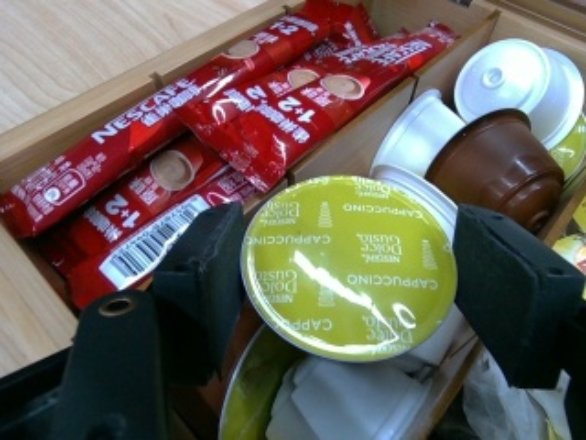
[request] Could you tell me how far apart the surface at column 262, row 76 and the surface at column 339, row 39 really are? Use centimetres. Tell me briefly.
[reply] 5.1 centimeters or so.
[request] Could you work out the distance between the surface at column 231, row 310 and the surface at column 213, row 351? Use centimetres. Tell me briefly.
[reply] About 1.2 centimeters apart.
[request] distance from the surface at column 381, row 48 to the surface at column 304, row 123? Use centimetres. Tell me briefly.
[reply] 6.9 centimeters
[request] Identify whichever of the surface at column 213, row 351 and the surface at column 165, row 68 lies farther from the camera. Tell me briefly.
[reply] The surface at column 165, row 68 sits farther back.
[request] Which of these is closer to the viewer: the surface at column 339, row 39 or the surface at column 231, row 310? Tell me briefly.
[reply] Looks like the surface at column 231, row 310.
